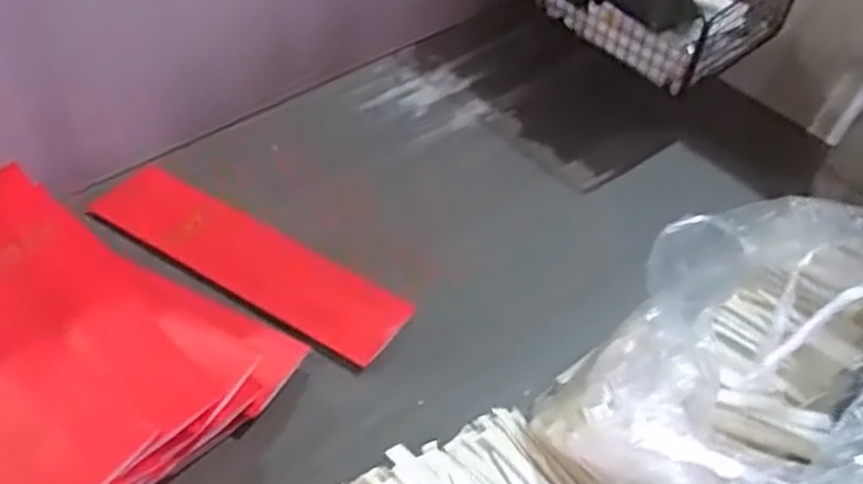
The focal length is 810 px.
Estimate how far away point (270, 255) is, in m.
0.653
